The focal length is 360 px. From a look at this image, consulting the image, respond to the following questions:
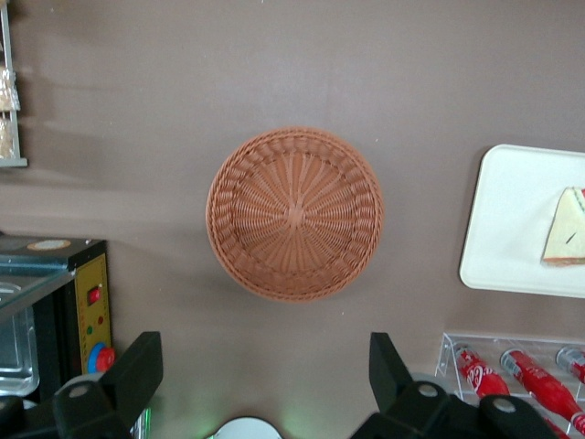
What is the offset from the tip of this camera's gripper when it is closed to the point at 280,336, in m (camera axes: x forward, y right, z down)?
(0.524, -0.017, 0.164)

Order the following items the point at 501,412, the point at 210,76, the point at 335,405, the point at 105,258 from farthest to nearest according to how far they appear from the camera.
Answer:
the point at 335,405 → the point at 105,258 → the point at 210,76 → the point at 501,412

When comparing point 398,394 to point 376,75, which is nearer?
point 398,394

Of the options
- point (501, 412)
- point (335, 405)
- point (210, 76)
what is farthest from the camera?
point (335, 405)

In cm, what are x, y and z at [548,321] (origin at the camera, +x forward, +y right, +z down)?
(69.2, 49.9, 19.1)

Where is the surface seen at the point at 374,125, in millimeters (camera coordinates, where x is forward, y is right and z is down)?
(609, 136, -169)

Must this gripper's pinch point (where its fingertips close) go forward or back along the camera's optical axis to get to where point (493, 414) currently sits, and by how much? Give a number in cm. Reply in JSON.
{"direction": "back", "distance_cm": 7.1}

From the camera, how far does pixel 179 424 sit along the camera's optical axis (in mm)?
724

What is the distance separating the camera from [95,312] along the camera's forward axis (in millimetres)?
605

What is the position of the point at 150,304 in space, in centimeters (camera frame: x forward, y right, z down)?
(66.9, -27.4, 15.1)

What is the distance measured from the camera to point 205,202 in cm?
63.1

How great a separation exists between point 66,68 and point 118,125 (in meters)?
0.119

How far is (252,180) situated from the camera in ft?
2.017

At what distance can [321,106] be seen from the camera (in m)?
0.601

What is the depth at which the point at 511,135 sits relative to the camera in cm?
61.6

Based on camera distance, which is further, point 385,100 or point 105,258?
point 105,258

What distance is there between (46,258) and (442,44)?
709mm

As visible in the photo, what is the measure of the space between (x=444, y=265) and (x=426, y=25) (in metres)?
0.419

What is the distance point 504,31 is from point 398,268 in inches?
17.17

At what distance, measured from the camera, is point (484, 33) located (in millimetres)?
581

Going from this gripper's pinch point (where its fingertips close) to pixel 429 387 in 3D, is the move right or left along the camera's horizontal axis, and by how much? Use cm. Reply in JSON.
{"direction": "right", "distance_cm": 5.2}

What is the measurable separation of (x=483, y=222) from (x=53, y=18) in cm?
80.6

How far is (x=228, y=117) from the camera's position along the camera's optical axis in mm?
601

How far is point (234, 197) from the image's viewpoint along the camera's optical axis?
0.615 metres

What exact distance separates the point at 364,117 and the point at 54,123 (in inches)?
20.75

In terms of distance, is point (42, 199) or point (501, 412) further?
point (42, 199)

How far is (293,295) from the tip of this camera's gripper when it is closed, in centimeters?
45.5
